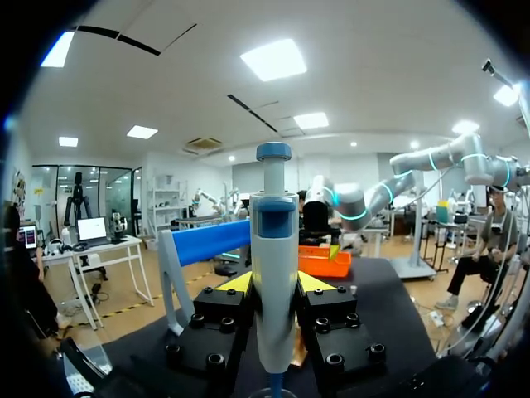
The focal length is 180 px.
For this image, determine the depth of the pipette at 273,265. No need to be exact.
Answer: Around 0.09 m.
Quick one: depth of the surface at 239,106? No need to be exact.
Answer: Around 2.49 m.
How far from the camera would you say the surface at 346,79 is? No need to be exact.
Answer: Around 1.70 m.
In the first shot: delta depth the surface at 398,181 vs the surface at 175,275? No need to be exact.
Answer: Around 0.37 m.
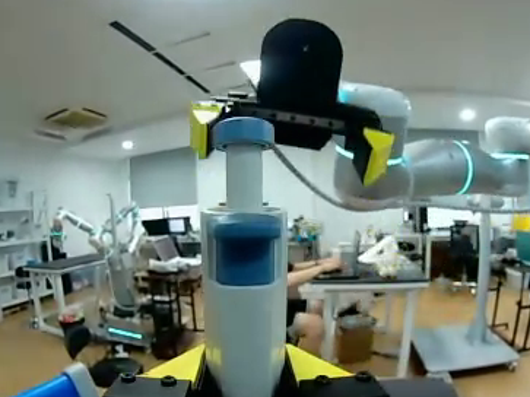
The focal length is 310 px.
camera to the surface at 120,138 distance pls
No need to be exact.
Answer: Around 4.55 m.
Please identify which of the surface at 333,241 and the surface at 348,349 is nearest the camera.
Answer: The surface at 348,349.
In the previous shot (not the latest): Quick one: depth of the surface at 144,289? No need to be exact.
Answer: Around 1.67 m.
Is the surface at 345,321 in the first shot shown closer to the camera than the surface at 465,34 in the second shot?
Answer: Yes.
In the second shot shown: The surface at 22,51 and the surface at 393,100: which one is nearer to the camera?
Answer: The surface at 393,100.
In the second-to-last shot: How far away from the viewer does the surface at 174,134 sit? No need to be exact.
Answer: Around 3.19 m.
